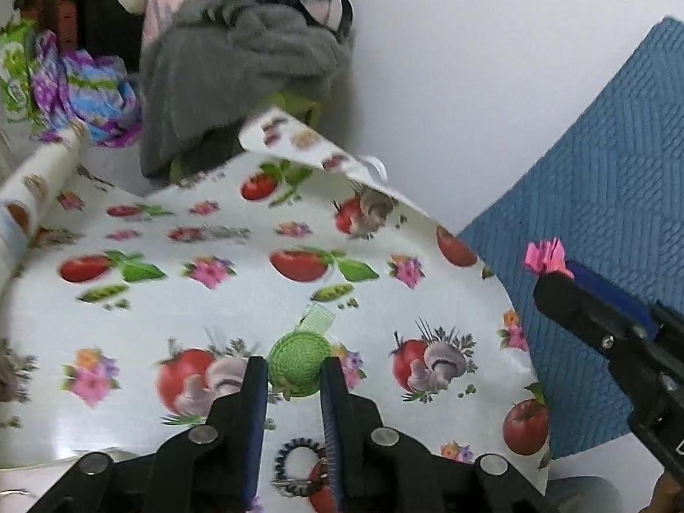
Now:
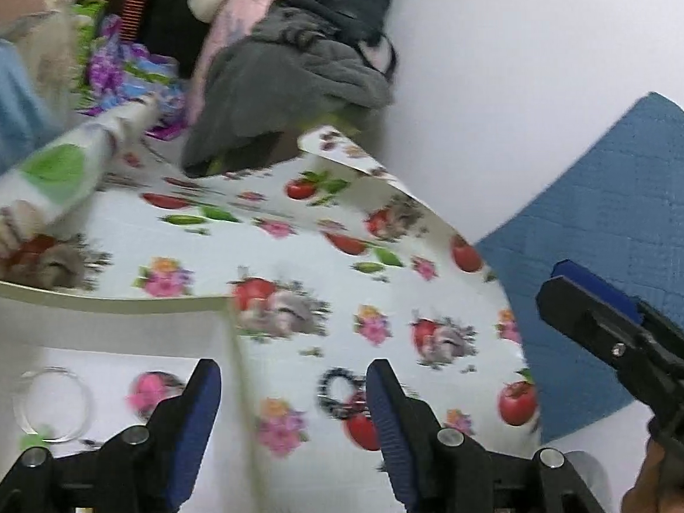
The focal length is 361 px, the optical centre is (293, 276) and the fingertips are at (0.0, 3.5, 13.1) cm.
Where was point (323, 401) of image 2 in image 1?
[282, 481]
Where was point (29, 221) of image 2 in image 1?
out of view
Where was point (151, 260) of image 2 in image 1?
[73, 355]
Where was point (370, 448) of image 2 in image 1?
out of view
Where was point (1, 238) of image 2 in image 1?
out of view
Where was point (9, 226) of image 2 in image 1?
out of view
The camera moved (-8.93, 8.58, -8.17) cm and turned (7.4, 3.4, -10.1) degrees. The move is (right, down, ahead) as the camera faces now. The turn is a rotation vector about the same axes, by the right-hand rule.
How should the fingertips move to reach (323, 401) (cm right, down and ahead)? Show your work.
Same point in image 1: (282, 481)
Lens distortion: too large to triangulate
Estimated depth ≈ 33.5 cm
Right of the camera ≈ 2.9 cm
Down from the camera ≈ 12.1 cm
From the fingertips = (right, down, depth) − fingertips = (2.9, 12.1, 33.5) − (0.0, 3.5, 13.1) = (2.9, 8.6, 20.4) cm
Between the fingers? no
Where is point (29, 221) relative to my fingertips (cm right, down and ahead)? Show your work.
Same point in image 1: out of view, so can't triangulate
Estimated depth ≈ 22.2 cm
Right of the camera ≈ -20.5 cm
Down from the camera ≈ -4.2 cm
From the fingertips = (right, down, depth) − fingertips = (-20.5, -4.2, 22.2) − (0.0, 3.5, 13.1) = (-20.5, -7.7, 9.1) cm
Between the fingers? no
